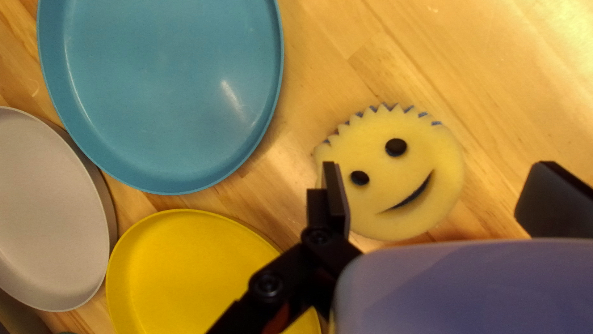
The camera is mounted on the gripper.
1. Tell which is farther away: the pale wooden tabletop at x=346, y=37 or point x=146, y=143.
point x=146, y=143
2. What's the camera's distance to point x=577, y=52 in centimeters? Digits only.
21.8
3. Depth-wise, how much farther is point x=279, y=244 than point x=569, y=227 in centimeters? Digits only.
19.8
4. Given point x=142, y=70 and point x=440, y=21, return the one closer to the camera.
point x=440, y=21
5. Estimate the distance between the camera and point x=213, y=143. (in centimeters) Digits only.
31.0
6. What's the spatial distance between point x=142, y=70 and the pale wooden tabletop at x=346, y=37 in centimeters? Digits only.
19.4
